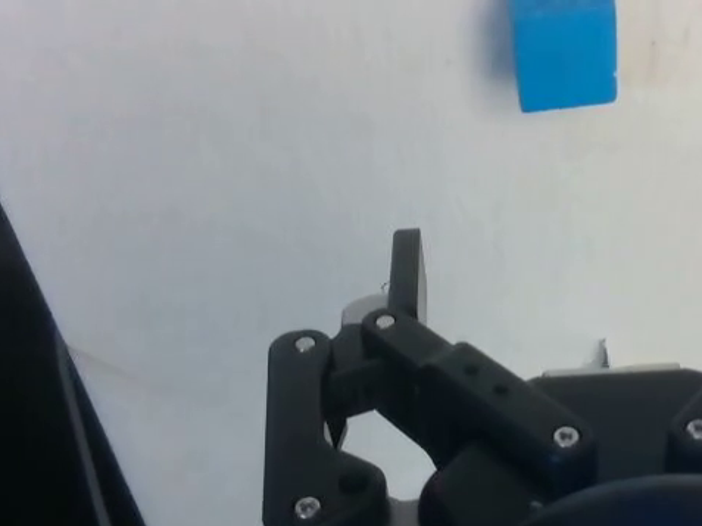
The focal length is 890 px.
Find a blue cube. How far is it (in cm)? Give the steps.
Location: (564, 37)
Edge pixels: (516, 56), (616, 49)
Span in pixels = sqrt((616 - 516)^2 + (56 - 49)^2) = 100 px
Actual span: about 4.8 cm
Depth = focal length * actual span / span in pixels = 890 * 4.8 / 100 = 42.7 cm
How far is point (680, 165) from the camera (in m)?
0.530
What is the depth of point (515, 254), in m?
0.575
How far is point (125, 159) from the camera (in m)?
0.528
